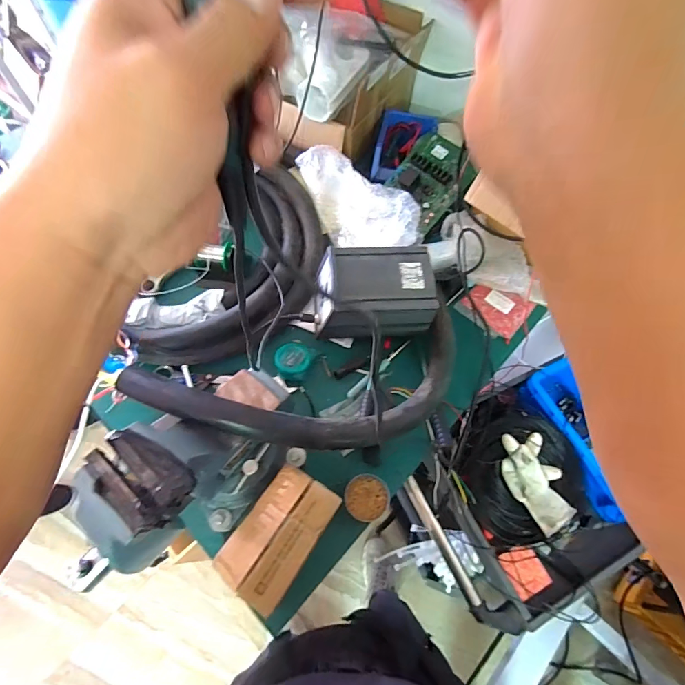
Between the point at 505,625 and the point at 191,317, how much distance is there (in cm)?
71.4

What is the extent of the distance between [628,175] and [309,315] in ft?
1.841

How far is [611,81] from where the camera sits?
0.322 ft

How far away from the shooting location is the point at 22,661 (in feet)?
3.936

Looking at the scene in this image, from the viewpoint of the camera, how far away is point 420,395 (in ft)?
1.857

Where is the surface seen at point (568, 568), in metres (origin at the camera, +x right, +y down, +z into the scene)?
(0.387, 0.387, 0.660)

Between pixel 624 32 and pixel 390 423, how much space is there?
1.571 ft

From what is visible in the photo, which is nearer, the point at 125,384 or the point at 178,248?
the point at 178,248

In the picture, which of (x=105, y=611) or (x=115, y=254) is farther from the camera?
(x=105, y=611)

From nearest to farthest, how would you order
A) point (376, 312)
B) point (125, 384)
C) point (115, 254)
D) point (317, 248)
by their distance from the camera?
point (115, 254) < point (125, 384) < point (376, 312) < point (317, 248)

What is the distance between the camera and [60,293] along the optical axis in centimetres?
13.8

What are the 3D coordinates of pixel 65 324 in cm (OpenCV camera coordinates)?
(-10.4, -0.7, 14.5)

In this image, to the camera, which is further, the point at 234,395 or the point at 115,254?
the point at 234,395

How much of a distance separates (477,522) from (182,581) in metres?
1.109

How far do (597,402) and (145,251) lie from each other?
190 mm

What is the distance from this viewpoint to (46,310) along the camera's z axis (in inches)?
5.42

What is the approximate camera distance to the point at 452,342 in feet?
2.147

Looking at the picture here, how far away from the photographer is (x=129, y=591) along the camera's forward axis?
125.7cm

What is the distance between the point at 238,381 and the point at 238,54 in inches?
17.16

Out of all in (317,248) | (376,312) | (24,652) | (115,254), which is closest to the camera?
(115,254)

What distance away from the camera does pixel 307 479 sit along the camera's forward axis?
48.3cm

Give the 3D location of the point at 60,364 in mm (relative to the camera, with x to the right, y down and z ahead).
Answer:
(-110, 9, 150)

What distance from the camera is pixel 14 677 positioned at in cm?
118.1
